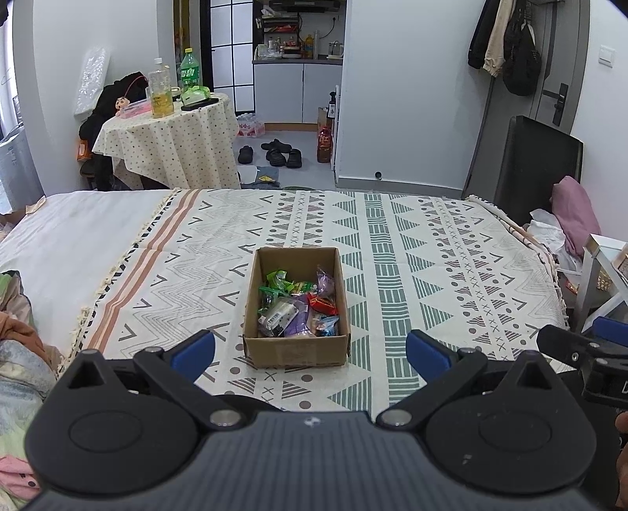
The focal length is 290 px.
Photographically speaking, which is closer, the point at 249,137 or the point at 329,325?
the point at 329,325

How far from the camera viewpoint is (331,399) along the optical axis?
0.412 metres

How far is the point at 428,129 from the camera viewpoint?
1.564 meters

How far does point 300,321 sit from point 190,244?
397mm

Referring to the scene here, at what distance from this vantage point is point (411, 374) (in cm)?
44.0

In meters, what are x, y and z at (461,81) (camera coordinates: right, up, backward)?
(0.884, 1.057, -1.311)

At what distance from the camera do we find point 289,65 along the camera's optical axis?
2.252 m

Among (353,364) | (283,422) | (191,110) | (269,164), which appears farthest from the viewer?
(269,164)

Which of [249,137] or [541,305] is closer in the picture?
[541,305]

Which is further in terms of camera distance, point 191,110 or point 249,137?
point 249,137

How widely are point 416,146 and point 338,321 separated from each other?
156.5 centimetres

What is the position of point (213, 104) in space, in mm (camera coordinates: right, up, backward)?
(-357, 574, -913)

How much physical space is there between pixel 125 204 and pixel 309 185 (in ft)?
3.998

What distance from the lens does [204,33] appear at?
230.7 centimetres

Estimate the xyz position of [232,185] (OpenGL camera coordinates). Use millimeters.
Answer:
(-320, 311, -1134)

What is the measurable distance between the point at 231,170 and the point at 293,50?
6.787ft

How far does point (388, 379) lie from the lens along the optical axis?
0.435 m

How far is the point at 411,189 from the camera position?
179.9cm

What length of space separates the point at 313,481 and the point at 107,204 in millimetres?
1091

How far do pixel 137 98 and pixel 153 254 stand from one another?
946mm

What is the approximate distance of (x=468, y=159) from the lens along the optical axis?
1.643 metres

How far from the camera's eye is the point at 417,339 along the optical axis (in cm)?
12.3

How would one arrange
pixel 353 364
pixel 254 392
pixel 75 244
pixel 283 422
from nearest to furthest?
pixel 283 422 < pixel 254 392 < pixel 353 364 < pixel 75 244
